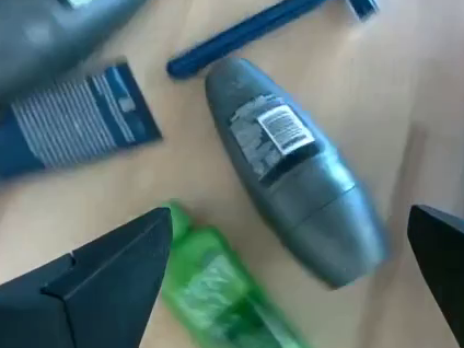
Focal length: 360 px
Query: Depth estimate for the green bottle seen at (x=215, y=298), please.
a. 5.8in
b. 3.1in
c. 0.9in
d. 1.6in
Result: a
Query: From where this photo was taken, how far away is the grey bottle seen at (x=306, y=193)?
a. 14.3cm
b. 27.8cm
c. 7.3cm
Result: a
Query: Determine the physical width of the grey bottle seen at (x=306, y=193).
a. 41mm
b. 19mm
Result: a
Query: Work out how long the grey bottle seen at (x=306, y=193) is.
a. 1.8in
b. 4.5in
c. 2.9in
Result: b
